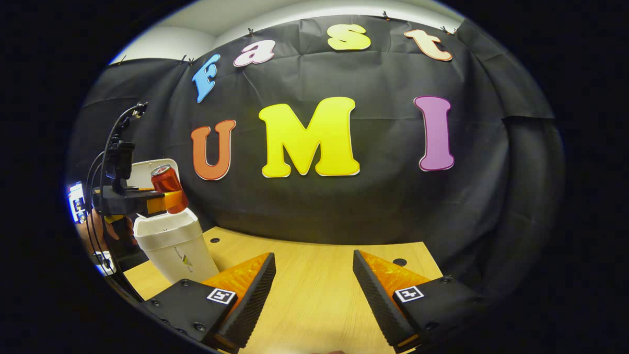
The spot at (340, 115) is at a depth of 0.514 meters.
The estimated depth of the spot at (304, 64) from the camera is 0.525 meters.
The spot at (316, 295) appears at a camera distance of 0.364 meters.
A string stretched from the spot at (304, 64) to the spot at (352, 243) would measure 0.857 meters.
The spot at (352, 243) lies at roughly 0.625 meters from the camera.
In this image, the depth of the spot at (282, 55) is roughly 0.539 meters.
